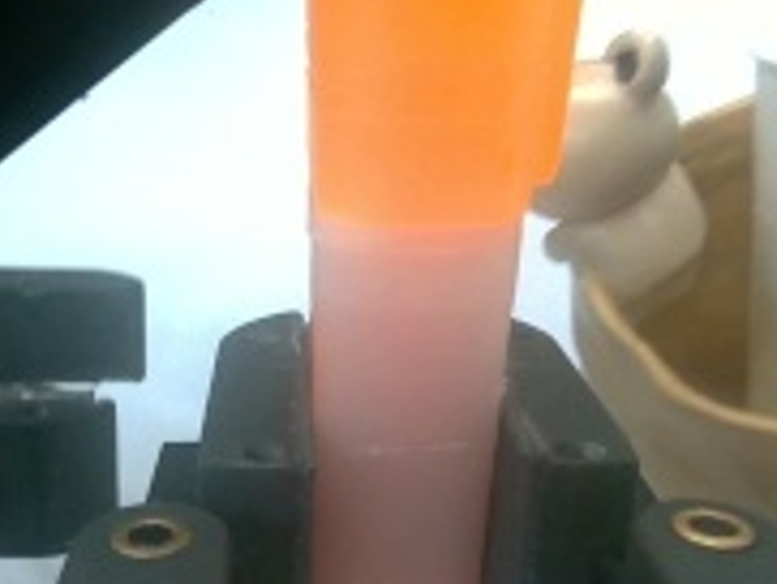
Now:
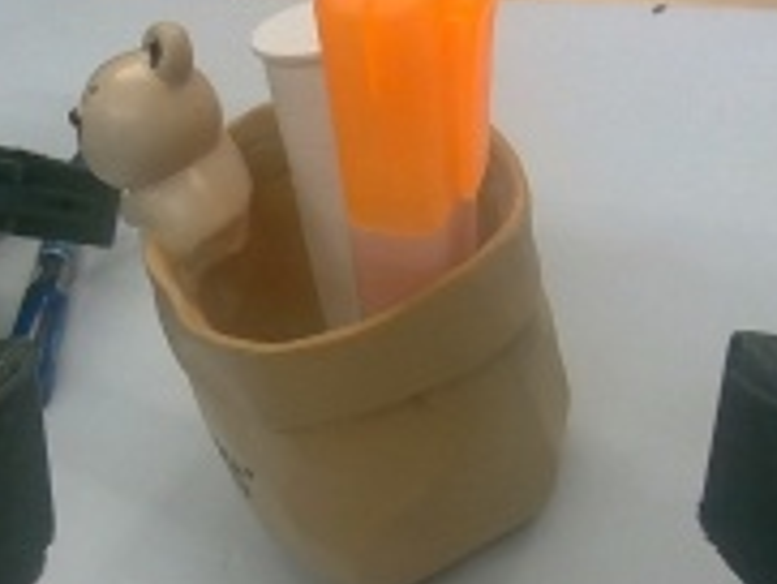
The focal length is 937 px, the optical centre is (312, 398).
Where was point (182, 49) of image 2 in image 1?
[659, 61]
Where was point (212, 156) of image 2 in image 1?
[663, 190]
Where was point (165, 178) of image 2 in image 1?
[614, 213]
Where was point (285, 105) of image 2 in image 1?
out of view
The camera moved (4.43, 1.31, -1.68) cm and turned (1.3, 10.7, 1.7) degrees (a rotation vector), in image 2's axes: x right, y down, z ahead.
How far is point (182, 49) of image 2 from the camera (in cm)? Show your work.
In image 1: (659, 61)
Lens distortion: small
With the camera's turn undone = (659, 61) rotated by (-1.3, -10.7, -1.7) degrees = (460, 93)
Shift in x = 460 − 182 = 278 px
Pixels from centre = 460 − 312 = 148 px
Depth = (focal length × move right − pixels from centre × move ahead) ÷ shift = (937 × 4.43 − 148 × (-1.68)) ÷ 278 = (4150.91 − (-248.64)) ÷ 278 = 4399.55 ÷ 278 = 15.8 cm
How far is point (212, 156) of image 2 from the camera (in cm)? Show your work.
In image 1: (663, 190)
Lens distortion: small
With the camera's turn undone = (663, 190) rotated by (-1.3, -10.7, -1.7) degrees = (468, 215)
Shift in x = 468 − 212 = 256 px
Pixels from centre = 468 − 312 = 156 px
Depth = (focal length × move right − pixels from centre × move ahead) ÷ shift = (937 × 4.43 − 156 × (-1.68)) ÷ 256 = (4150.91 − (-262.08)) ÷ 256 = 4412.99 ÷ 256 = 17.2 cm
